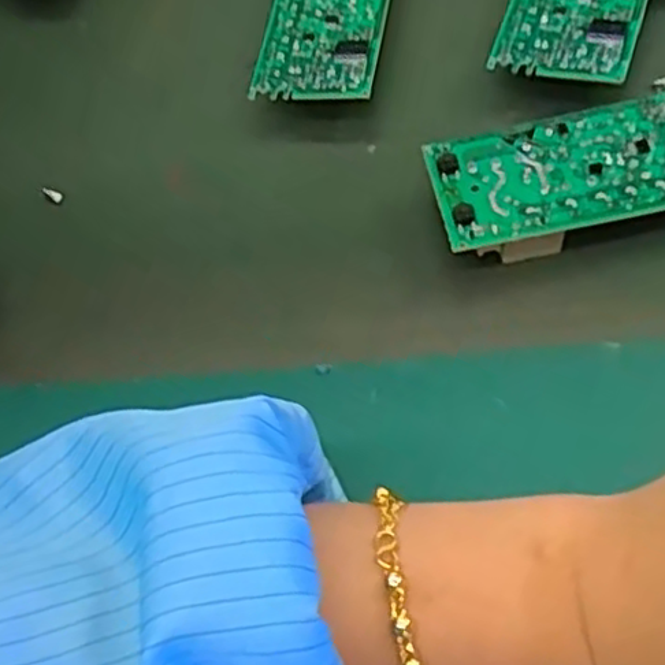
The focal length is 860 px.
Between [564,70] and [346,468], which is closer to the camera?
[346,468]

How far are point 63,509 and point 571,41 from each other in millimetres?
251

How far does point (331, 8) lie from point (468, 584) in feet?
0.839

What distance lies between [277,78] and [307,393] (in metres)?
0.145

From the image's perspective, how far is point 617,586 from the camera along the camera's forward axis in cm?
18.4

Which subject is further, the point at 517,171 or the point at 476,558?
the point at 517,171

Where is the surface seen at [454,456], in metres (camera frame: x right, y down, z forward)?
(0.036, 0.037, 0.256)

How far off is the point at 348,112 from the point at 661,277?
0.442ft

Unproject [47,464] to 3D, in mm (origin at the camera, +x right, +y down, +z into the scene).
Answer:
(-72, 33, 209)

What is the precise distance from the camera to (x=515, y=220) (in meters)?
0.292

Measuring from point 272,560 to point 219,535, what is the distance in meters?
0.012

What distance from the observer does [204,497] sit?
174 mm

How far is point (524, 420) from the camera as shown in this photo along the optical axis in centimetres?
26.6

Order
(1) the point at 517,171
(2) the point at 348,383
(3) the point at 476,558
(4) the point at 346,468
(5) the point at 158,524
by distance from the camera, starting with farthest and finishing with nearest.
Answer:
(1) the point at 517,171 > (2) the point at 348,383 > (4) the point at 346,468 > (3) the point at 476,558 > (5) the point at 158,524

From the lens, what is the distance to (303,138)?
0.352 m

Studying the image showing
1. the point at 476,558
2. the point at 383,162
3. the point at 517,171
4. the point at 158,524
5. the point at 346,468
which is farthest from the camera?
the point at 383,162

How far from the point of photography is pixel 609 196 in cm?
29.4

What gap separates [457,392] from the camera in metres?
0.275

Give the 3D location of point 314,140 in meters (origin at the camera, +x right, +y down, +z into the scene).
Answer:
(-0.008, -0.075, 0.351)

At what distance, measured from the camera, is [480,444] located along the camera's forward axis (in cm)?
26.0

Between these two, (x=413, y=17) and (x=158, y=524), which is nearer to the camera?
(x=158, y=524)

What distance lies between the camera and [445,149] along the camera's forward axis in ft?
1.017

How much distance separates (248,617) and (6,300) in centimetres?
20.2
